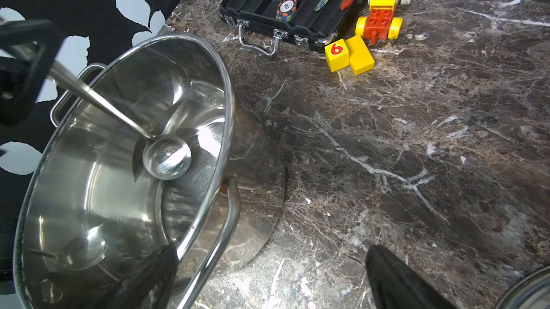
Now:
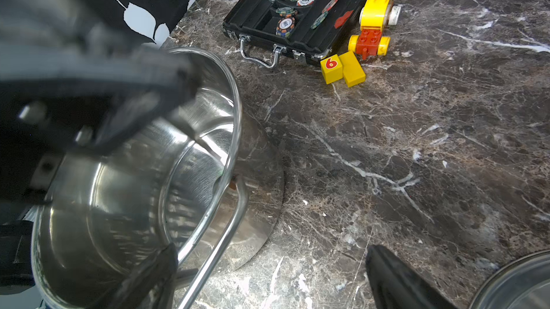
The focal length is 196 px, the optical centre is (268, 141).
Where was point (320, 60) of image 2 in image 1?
[324, 46]
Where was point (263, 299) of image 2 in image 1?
[264, 302]
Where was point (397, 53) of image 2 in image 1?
[410, 36]
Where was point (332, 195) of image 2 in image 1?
[336, 193]
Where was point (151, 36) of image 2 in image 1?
[146, 24]
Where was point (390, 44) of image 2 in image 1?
[403, 26]
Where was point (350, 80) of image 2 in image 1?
[357, 67]
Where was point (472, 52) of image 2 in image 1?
[497, 32]
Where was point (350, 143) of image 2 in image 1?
[357, 137]
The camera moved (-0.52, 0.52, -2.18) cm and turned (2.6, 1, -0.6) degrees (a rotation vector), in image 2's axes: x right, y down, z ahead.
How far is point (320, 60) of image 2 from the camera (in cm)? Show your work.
Same point in image 1: (324, 46)
Lens distortion: small, but non-square pixels can throw off triangulation
Estimated depth ≈ 34.2 cm
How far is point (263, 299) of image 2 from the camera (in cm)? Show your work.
Same point in image 1: (264, 302)
Lens distortion: small, but non-square pixels can throw off triangulation
Estimated depth ≈ 25.8 cm
